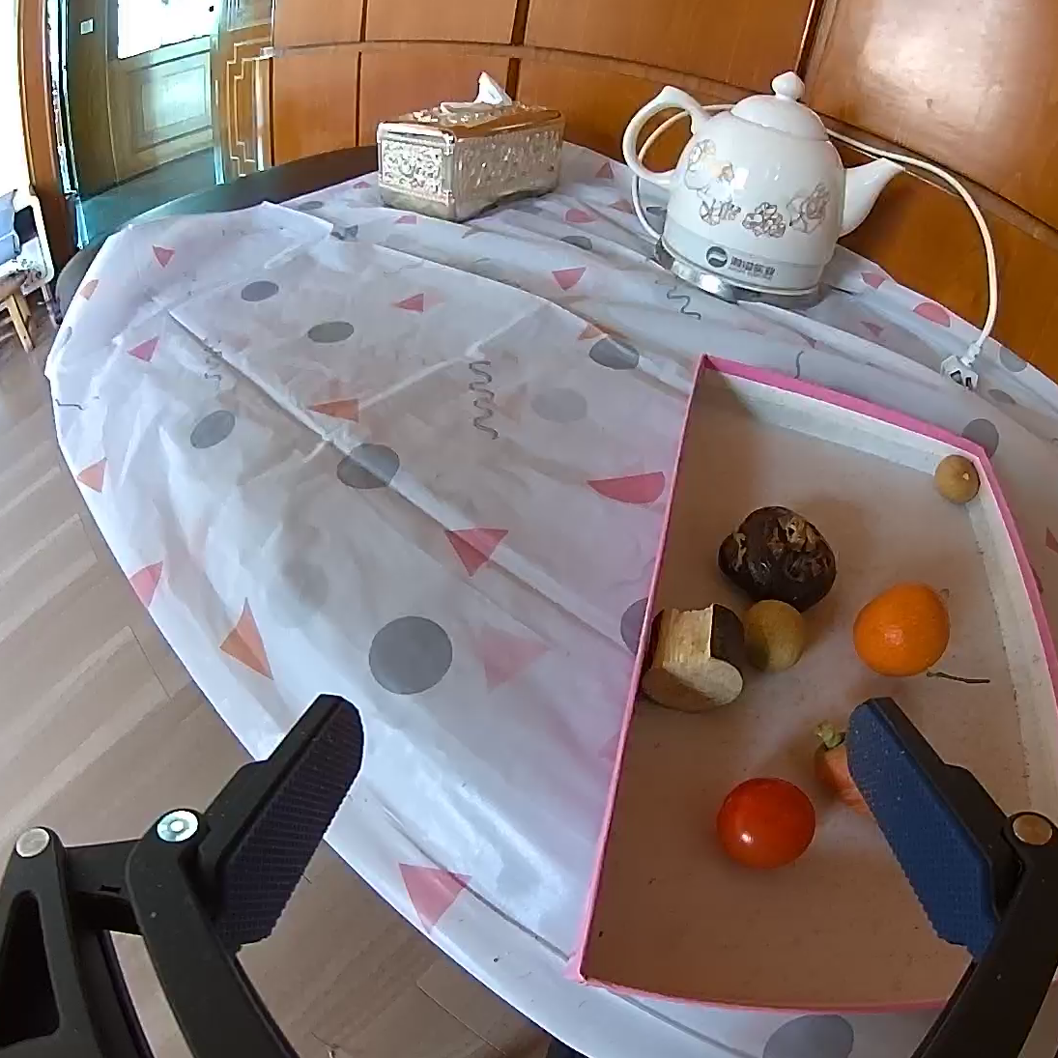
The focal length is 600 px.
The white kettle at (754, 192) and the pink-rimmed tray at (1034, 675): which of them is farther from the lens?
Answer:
The more distant is the white kettle.
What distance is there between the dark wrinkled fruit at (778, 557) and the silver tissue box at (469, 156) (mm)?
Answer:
Just about 459 millimetres.
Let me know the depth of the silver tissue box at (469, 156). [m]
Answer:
Close to 0.455 metres.
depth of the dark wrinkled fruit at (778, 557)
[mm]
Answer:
I'd estimate 225 millimetres.
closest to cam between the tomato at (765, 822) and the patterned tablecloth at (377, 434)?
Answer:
Closer: the tomato
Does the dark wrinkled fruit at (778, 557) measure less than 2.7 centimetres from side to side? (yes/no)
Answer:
no
